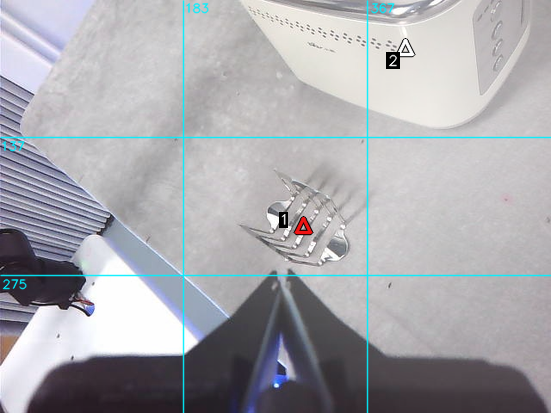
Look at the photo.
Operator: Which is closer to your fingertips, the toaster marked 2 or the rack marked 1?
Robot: The toaster.
